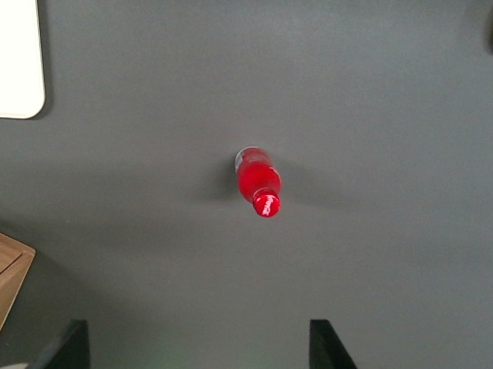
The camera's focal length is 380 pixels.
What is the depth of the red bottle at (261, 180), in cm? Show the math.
Physical size: about 5.2 cm
Edge pixels: (240, 192), (277, 172)
Size in the image = sqrt((277 - 240)^2 + (192 - 172)^2) = 42 px
Depth = focal length * physical size / size in the image = 380 * 5.2 / 42 = 47.0 cm
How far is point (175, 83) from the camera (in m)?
0.531
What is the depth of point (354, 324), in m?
0.667
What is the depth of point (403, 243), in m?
0.618
